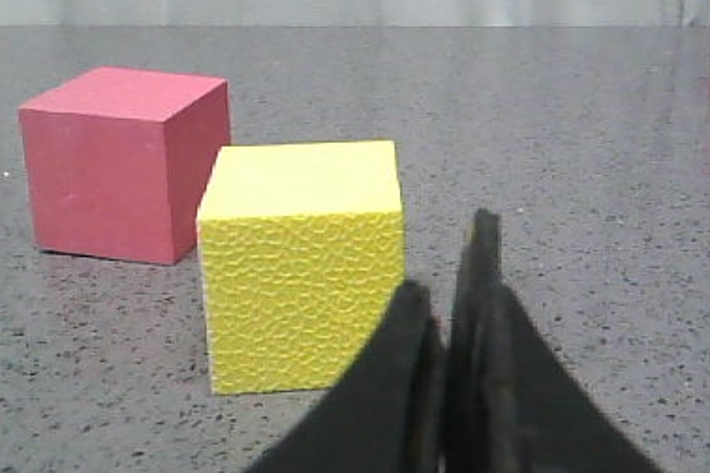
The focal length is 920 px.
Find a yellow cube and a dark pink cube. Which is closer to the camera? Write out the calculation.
Yellow cube: pixel (301, 220), depth: about 26.9 cm
Dark pink cube: pixel (121, 143), depth: about 35.3 cm
Compare the depths: 26.9 < 35.3
Answer: yellow cube
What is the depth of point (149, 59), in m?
0.676
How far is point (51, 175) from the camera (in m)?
0.363
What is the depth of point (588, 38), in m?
0.750
